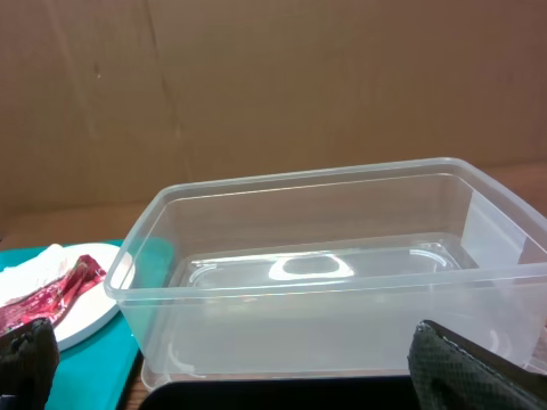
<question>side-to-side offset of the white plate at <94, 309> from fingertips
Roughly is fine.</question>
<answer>The side-to-side move that centers the gripper on the white plate at <94, 309> is 148 millimetres left.</answer>
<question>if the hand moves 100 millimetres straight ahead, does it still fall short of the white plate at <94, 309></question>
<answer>yes</answer>
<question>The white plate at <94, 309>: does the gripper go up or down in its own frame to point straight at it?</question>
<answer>In the tool frame, pointing straight at the white plate at <94, 309> requires the gripper to move down.</answer>
